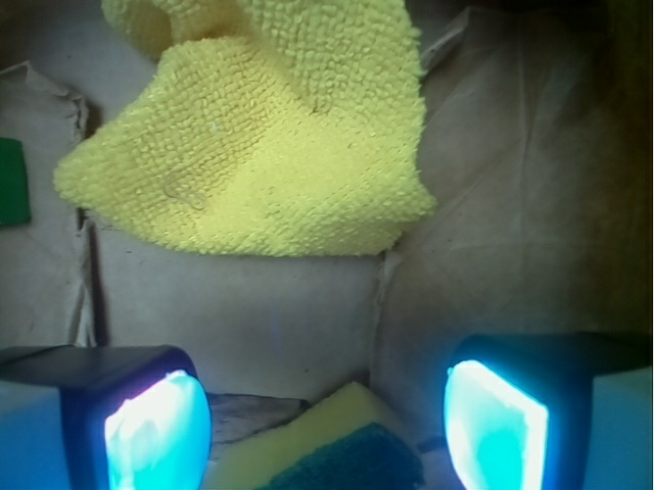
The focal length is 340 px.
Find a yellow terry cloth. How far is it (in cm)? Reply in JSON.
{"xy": [276, 153], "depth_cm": 9.3}
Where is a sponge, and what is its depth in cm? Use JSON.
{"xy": [347, 459], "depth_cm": 9.3}
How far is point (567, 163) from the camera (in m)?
0.10
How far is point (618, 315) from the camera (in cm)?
10.0
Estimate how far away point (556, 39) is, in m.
0.09
